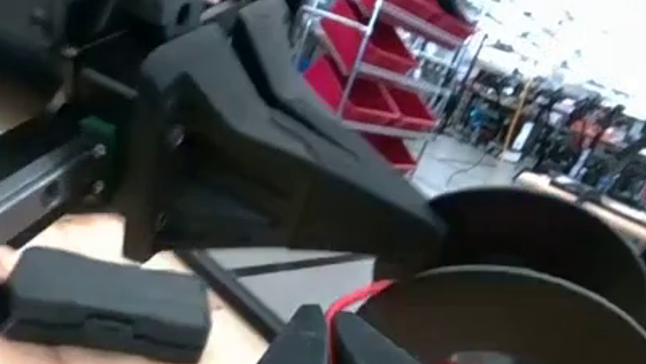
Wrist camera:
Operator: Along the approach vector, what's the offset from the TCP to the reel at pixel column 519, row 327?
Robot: 1.1 cm
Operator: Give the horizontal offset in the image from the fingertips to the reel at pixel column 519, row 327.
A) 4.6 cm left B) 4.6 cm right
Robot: B) 4.6 cm right
